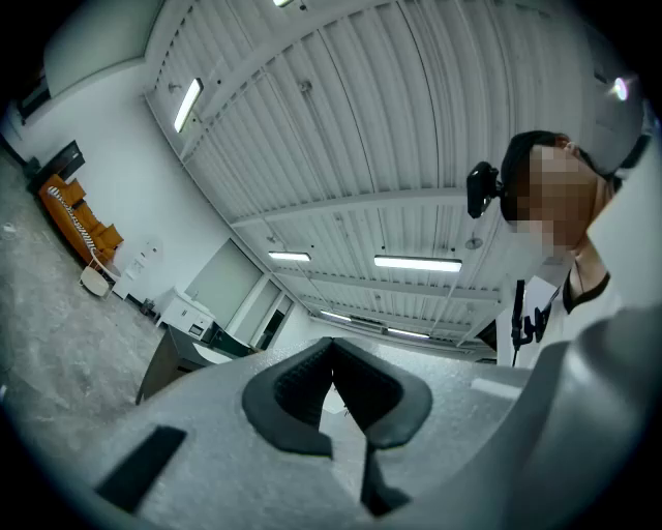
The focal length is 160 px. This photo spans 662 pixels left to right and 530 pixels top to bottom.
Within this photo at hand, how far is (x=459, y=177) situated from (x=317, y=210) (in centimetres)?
172.1

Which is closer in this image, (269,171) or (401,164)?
(401,164)

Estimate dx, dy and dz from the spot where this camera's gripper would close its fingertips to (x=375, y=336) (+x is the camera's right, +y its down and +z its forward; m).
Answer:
(1.581, 2.611, 4.969)

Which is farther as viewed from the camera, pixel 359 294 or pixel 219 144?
pixel 359 294

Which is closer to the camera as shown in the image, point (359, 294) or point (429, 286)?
point (429, 286)

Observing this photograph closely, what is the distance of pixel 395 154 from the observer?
1.334m

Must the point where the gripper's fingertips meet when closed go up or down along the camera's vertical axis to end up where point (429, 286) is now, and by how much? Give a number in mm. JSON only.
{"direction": "down", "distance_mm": 417}

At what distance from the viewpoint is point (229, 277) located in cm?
365.7

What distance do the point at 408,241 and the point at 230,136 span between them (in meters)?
3.074

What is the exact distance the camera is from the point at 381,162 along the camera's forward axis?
1.449 metres

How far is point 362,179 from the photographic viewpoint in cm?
168.4

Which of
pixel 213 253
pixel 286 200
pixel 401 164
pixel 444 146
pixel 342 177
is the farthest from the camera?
pixel 213 253

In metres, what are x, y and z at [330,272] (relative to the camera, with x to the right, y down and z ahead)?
(-0.010, 0.266, 3.666)

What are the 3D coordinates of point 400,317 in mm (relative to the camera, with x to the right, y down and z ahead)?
(1979, 1583, 4070)

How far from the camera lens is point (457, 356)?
3.914 m

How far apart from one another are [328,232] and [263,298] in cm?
340.5

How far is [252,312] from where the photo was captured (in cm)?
434.4

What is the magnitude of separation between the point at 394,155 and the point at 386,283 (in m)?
2.357

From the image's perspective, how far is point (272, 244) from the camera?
144.27 inches

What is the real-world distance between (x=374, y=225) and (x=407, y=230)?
0.447 m

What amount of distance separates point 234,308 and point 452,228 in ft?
16.395

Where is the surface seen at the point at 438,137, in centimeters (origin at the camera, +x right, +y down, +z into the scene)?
(97.9, -113.9, 103.2)

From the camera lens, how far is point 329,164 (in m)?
1.650

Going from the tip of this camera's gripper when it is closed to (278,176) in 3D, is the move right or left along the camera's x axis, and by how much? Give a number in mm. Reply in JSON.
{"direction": "left", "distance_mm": 767}

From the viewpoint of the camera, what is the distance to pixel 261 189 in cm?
239.4

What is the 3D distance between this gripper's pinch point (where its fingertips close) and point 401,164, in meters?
1.808

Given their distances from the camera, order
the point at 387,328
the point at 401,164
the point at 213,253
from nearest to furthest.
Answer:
the point at 401,164 < the point at 213,253 < the point at 387,328
